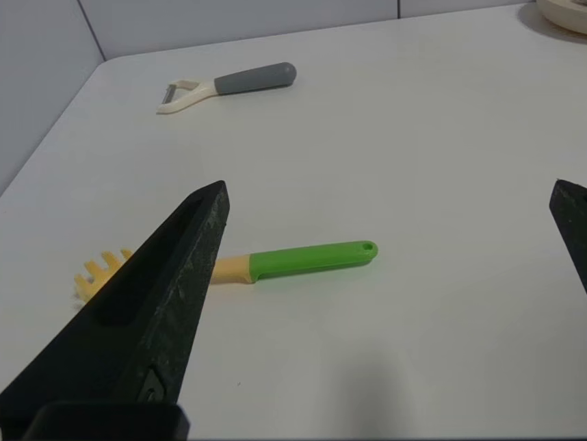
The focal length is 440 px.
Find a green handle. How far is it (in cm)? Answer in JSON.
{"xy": [315, 258], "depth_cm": 26.3}
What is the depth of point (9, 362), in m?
0.24
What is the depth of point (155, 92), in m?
0.49
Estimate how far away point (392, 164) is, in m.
0.35
